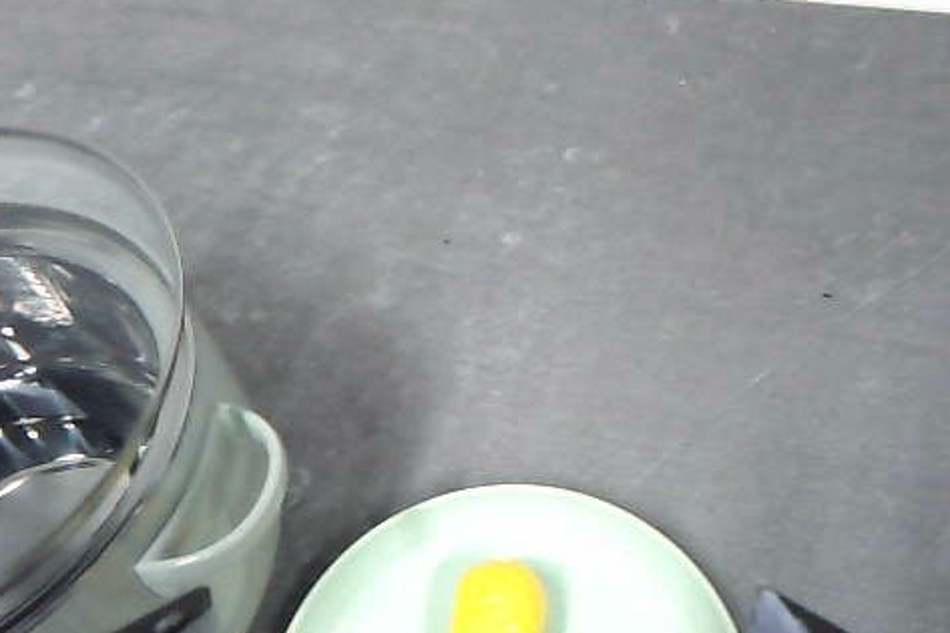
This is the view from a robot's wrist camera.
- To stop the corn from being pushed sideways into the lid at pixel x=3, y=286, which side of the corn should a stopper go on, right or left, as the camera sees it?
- left
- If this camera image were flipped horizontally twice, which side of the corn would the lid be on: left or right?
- left
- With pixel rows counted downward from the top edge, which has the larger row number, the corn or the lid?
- the corn
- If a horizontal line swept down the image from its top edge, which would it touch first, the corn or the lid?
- the lid
